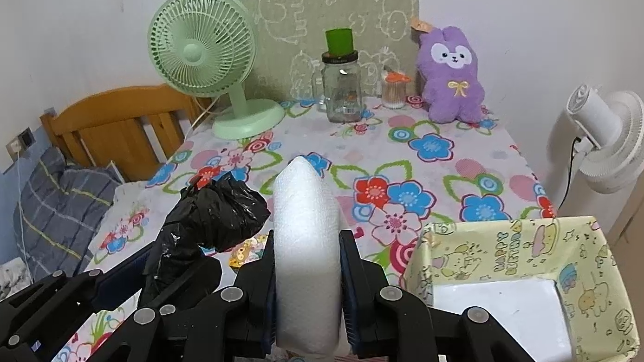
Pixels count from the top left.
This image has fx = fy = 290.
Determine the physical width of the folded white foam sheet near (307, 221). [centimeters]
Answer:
~2.2 centimetres.
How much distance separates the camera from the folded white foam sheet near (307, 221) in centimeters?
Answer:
~9.3 centimetres.
